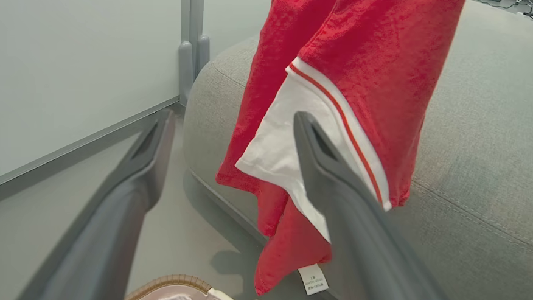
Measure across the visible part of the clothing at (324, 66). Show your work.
Real size: about 14.8 cm
Edge pixels: (259, 41), (426, 107)
Size in pixels = sqrt((426 - 259)^2 + (107 - 41)^2) = 180 px
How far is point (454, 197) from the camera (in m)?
0.31
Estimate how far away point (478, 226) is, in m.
0.29
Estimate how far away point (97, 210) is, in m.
0.07
